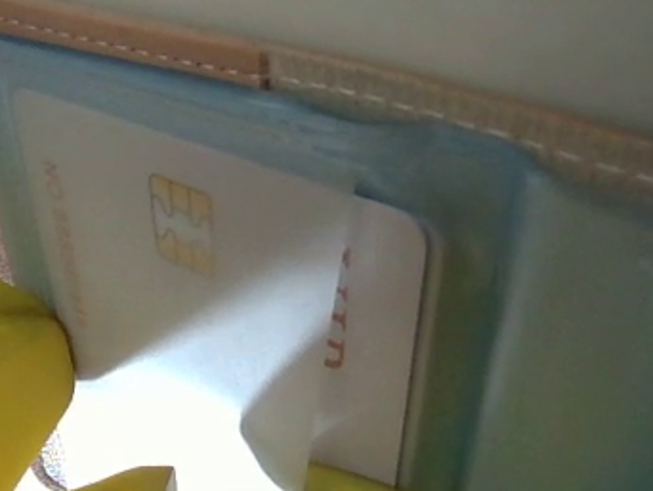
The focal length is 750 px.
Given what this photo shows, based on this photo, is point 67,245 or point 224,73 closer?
point 224,73

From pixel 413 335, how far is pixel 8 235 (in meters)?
0.067

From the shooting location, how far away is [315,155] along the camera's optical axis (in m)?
0.071

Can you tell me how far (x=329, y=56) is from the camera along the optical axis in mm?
73

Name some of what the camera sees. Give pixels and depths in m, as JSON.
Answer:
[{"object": "chip card", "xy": [168, 255], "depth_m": 0.088}]

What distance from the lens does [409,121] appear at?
69 millimetres

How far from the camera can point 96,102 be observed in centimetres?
8.4

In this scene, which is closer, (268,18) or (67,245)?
(268,18)

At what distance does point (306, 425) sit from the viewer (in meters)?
0.088

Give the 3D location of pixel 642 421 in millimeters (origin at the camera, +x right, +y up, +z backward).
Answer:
(26, -15, -67)

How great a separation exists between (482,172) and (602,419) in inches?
0.94

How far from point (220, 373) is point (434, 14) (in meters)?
0.050

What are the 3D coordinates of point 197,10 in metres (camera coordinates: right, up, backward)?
(-0.014, 0.025, -0.080)

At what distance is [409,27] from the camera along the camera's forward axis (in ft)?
0.222

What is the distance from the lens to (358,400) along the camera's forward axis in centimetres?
8.2

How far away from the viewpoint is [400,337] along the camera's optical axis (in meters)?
0.075

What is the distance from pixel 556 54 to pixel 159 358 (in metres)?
0.062
